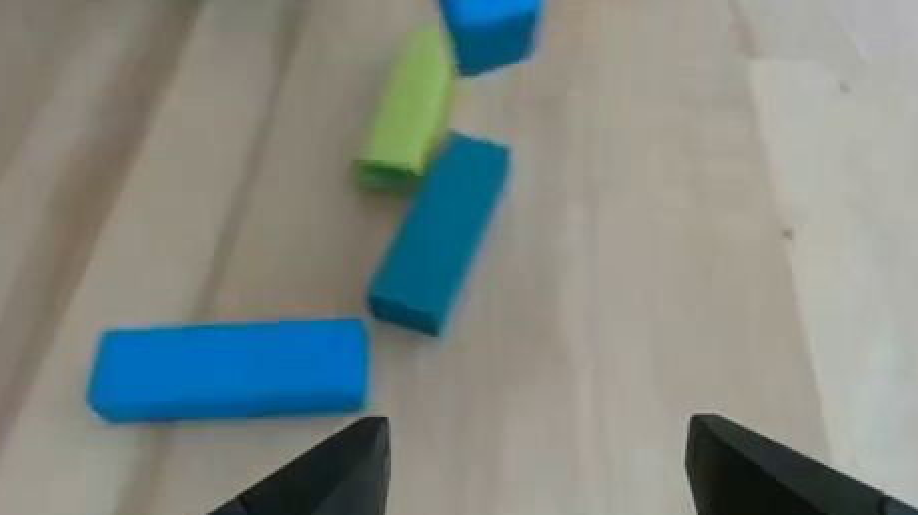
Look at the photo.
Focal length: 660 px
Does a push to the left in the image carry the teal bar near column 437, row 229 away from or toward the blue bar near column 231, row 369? toward
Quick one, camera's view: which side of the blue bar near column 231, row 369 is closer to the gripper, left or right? right
